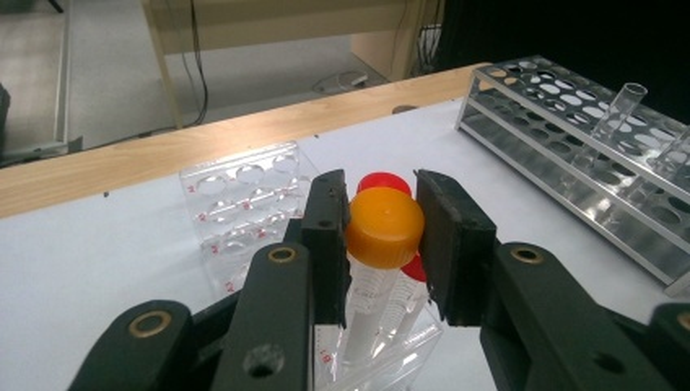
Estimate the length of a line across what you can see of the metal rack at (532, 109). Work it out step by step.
Real size ≈ 11.1 cm
Opposite edges: (561, 203), (638, 106)
Size in pixels = √((638 − 561)² + (203 − 106)²) = 124 px
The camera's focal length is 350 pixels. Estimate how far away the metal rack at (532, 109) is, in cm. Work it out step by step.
Distance = focal length × real size / size in pixels = 350 × 11.1 / 124 = 31.3 cm
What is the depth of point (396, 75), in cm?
186.0
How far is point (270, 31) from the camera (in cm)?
140.2
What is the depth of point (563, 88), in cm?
33.9
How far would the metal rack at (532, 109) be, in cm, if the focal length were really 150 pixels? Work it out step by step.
Distance = focal length × real size / size in pixels = 150 × 11.1 / 124 = 13.4 cm
